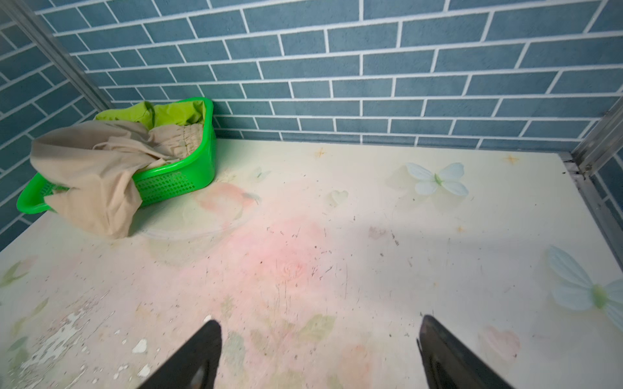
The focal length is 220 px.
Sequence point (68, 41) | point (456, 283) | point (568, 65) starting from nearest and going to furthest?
point (456, 283) < point (568, 65) < point (68, 41)

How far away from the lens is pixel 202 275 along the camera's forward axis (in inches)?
14.79

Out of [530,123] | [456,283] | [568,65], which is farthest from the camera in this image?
[530,123]

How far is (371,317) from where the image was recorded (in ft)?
0.982

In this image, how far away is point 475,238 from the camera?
34.5cm

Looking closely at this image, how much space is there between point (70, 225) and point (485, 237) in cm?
85.2

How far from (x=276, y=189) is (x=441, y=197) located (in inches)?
12.65

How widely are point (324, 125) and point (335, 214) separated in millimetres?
235

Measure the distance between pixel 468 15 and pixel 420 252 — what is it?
34.2 centimetres

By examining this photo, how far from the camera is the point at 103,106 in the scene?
67.7cm

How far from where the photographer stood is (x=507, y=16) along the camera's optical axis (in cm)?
31.9

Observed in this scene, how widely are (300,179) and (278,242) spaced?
0.148 m

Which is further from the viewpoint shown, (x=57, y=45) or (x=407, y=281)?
(x=57, y=45)

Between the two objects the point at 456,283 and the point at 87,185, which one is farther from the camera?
the point at 87,185

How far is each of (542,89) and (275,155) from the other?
51.7cm

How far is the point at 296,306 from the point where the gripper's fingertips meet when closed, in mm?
248

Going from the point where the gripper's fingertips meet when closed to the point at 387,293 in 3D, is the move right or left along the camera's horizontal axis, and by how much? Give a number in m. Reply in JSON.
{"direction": "right", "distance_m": 0.102}

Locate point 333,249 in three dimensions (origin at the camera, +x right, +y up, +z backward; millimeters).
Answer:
(29, -74, -368)

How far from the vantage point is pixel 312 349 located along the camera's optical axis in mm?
287

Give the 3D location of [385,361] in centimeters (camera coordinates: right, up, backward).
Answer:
(8.4, -18.3, -26.8)

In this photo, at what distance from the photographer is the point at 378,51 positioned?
0.393 m

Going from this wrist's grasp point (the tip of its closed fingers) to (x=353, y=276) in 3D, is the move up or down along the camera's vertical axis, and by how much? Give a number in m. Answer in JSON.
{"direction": "down", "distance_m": 0.056}

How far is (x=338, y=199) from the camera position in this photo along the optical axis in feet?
1.415

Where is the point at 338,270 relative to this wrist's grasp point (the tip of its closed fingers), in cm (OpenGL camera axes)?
(3.6, -5.1, -25.1)

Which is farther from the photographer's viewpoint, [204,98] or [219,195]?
[204,98]

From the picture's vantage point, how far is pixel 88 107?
0.656m

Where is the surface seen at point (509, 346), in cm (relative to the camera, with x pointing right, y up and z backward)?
(22.9, -16.0, -26.0)
